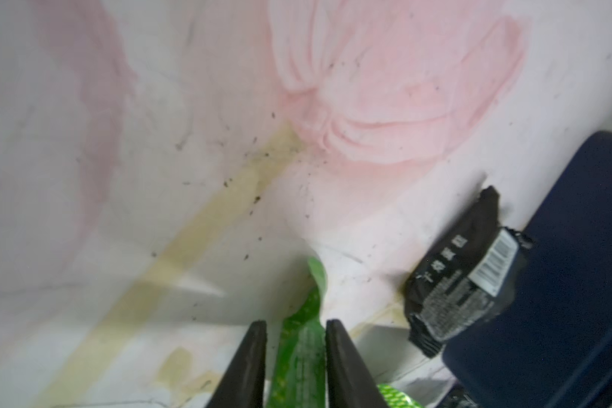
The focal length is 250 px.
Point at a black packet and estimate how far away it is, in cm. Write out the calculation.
Pixel: (462, 280)
Opposite edges: (411, 342), (512, 229)
Size in the image = √((512 − 411)² + (342 − 229)²) = 152 px
Physical size ≈ 7.0 cm
Depth = focal length × physical size / size in the image = 250 × 7.0 / 152 = 11.5 cm
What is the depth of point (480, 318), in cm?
11.9
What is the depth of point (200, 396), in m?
0.106
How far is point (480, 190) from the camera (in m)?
0.130
